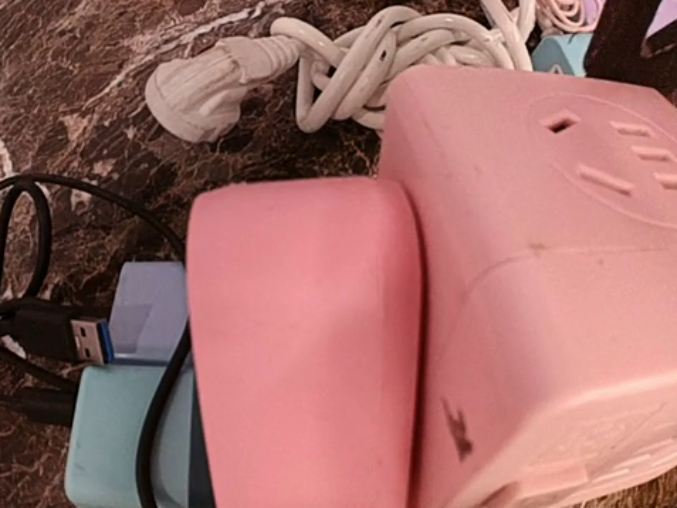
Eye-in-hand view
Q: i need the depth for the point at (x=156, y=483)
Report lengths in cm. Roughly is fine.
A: 10
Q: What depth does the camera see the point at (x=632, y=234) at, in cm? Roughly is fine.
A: 5
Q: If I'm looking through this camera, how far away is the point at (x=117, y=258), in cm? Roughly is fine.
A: 19
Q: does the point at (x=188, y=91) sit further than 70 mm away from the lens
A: yes
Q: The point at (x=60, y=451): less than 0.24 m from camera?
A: yes
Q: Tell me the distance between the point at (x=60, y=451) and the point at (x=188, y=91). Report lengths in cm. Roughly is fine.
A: 15
